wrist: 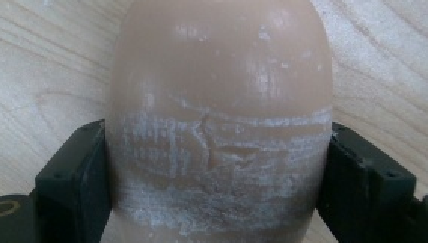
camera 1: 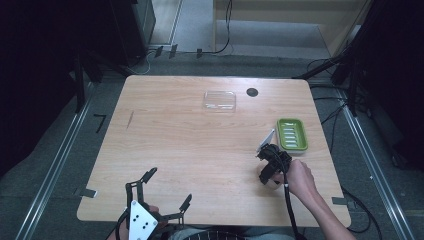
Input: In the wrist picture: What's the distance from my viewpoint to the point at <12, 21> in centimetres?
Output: Around 9.1 cm.
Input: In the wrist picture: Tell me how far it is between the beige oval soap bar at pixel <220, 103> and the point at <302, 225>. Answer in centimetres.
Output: About 3.8 cm, straight-line.
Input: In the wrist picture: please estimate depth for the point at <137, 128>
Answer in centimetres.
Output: It's roughly 6.7 cm from the lens.
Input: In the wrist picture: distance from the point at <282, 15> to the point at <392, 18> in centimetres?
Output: Roughly 4.6 cm.
